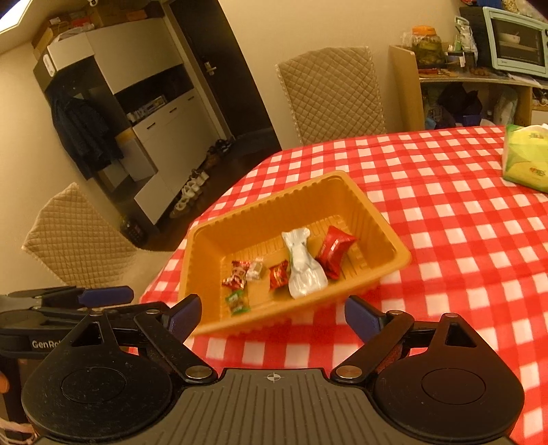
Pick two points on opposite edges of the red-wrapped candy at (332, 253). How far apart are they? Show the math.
Real span: about 5.7 cm
Opposite edges: (325, 271), (343, 232)
Apparent span = sqrt((343 - 325)^2 + (271 - 232)^2) = 43 px
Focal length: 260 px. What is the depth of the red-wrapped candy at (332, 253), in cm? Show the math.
Depth = focal length * real span / apparent span = 260 * 5.7 / 43 = 34.5 cm
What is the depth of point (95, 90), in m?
1.571
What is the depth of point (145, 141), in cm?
198.6
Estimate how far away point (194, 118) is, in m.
2.622
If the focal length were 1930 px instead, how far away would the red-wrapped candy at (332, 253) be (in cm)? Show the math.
Depth = focal length * real span / apparent span = 1930 * 5.7 / 43 = 255.8 cm
